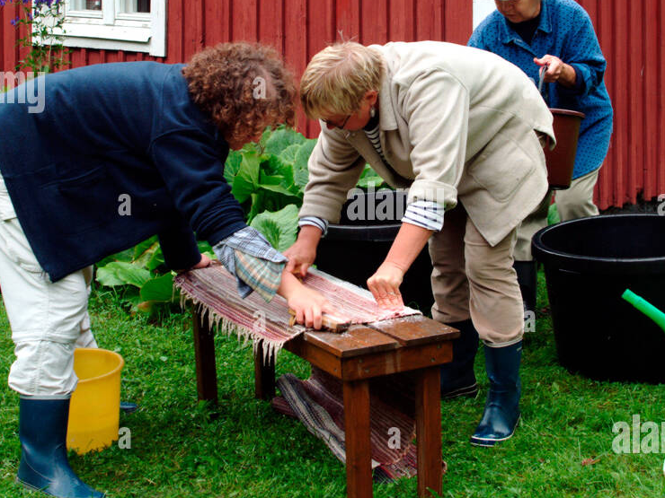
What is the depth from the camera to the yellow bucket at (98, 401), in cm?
383.0
